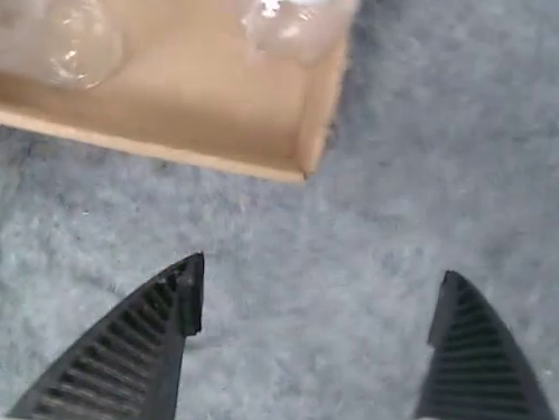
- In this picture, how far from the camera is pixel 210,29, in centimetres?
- Depth: 23.0 centimetres.
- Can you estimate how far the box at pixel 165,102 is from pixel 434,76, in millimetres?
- Looks like 127 millimetres.
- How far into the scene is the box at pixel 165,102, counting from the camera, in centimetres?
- Maybe 23.2 centimetres.
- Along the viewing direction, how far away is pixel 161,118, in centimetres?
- 23.2 centimetres from the camera.
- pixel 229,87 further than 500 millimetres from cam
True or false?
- false
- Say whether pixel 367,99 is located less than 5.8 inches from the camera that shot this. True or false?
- false
